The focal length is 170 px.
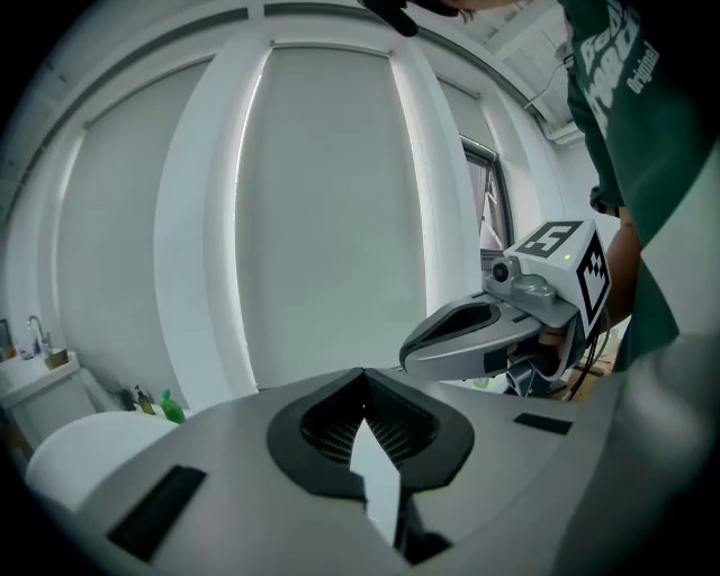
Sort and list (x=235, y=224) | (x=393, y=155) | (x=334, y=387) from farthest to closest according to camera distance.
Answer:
(x=393, y=155) > (x=235, y=224) > (x=334, y=387)

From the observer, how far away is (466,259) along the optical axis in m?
0.53

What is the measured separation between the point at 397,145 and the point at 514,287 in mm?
814

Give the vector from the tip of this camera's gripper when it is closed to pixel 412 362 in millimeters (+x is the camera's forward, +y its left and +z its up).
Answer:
(4, -29, -1)

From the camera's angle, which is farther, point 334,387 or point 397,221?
point 397,221

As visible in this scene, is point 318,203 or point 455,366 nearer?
point 455,366

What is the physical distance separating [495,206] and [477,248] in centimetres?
83.7

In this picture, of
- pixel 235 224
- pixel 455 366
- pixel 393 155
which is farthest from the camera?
pixel 393 155

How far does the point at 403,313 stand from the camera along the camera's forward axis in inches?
26.97

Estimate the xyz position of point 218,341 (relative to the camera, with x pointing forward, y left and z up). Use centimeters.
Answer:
(39.4, 41.1, -15.5)

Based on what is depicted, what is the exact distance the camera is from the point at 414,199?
65.7cm

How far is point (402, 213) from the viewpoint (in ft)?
2.13

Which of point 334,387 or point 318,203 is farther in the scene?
point 318,203

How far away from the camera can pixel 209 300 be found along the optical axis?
378 millimetres

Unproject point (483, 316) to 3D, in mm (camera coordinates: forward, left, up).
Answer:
(130, -107, -25)

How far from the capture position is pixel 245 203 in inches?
20.37

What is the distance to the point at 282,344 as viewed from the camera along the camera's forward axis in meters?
0.59

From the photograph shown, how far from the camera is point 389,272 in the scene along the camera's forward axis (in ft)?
2.16

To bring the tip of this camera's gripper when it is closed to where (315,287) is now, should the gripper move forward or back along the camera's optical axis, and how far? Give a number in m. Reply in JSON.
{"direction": "forward", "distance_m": 0.491}

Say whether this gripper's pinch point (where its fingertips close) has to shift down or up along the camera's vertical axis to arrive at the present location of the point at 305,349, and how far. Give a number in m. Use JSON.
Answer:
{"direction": "down", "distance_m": 0.181}

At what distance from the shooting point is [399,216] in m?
0.65

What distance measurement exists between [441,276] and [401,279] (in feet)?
0.54

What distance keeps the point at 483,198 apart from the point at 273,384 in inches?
65.17

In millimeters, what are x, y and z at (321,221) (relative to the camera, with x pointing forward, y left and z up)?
(586, 146, 243)

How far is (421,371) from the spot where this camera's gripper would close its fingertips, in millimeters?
35

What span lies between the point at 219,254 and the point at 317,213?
356 mm

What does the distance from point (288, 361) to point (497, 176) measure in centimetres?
169.8
